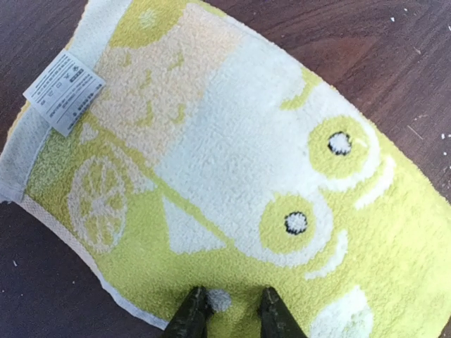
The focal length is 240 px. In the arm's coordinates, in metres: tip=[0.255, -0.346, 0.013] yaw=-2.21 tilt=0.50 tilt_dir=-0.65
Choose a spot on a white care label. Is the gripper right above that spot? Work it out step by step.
White care label: at (63, 91)
Going straight down, the gripper lands at: (233, 298)
Gap right in the image ≈ -0.076 m
Gap up in the image ≈ 0.088 m
Image right, in the arm's axes = (cos(yaw), sin(yaw)) = (cos(-2.21), sin(-2.21)) = (-0.597, -0.803)
Image up, in the arm's axes = (-sin(yaw), cos(yaw)) = (0.803, -0.597)
Move = gap right × image right + gap up × image up = -0.076 × (-0.597, -0.803) + 0.088 × (0.803, -0.597) = (0.116, 0.008) m
Goal = tip + move = (0.255, -0.346) + (0.116, 0.008) = (0.371, -0.338) m
Distance to move = √(0.116² + 0.008²) = 0.116 m
Lined up (within 0.02 m)? 0.116 ≥ 0.02, so no
